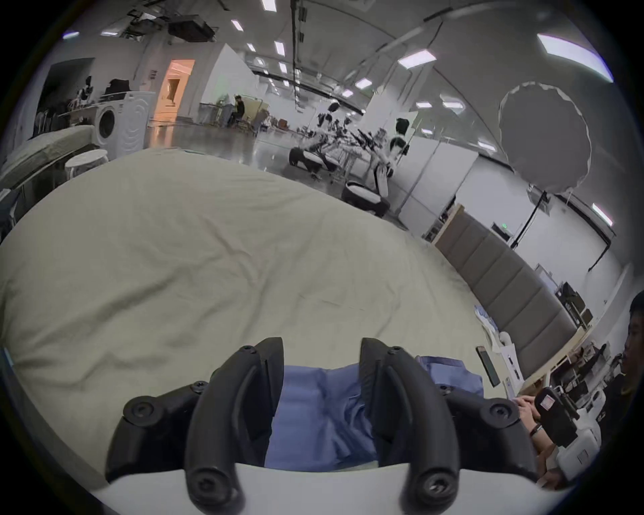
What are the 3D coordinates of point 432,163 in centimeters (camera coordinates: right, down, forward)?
(201.1, -173.7, 282.6)

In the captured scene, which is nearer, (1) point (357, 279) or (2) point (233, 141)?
(1) point (357, 279)

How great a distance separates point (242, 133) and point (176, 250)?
6969 millimetres

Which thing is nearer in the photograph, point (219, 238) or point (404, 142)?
point (219, 238)

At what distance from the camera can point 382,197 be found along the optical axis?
104.30 inches

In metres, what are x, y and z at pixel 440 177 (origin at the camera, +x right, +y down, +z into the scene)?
(1.983, -1.354, 2.618)

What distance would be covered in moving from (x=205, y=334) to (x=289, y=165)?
395.3cm

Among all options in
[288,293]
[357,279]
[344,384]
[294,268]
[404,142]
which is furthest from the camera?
[404,142]

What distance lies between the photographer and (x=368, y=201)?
2544 mm

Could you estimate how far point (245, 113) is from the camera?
17.432 ft

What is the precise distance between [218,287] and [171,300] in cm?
8.3

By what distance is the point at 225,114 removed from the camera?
4.829 metres

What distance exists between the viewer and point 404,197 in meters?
3.469

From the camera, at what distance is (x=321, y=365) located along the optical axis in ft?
0.850

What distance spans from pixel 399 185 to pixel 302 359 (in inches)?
164.10

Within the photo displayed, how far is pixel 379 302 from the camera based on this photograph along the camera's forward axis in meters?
0.448

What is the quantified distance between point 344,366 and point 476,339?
600 mm

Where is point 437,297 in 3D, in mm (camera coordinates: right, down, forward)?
(434, 146, 626)

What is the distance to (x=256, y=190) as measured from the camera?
66.9 centimetres

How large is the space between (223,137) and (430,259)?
17.357 ft

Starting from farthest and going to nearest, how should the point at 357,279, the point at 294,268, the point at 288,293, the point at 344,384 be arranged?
the point at 357,279
the point at 294,268
the point at 288,293
the point at 344,384

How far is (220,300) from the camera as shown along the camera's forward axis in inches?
10.61

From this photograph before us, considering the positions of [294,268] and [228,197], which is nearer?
[294,268]
